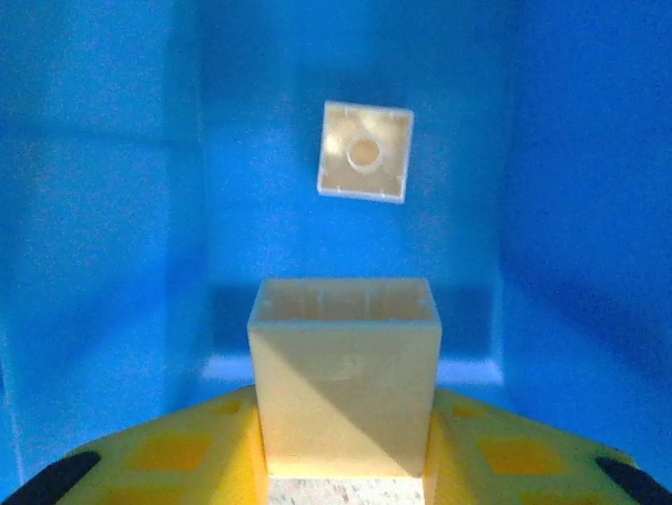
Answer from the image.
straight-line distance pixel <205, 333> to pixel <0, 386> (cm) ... 10.4
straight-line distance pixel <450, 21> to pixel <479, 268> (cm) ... 10.0
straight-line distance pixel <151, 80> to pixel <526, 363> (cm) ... 16.7
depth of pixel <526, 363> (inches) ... 6.2
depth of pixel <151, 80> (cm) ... 14.7
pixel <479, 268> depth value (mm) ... 185
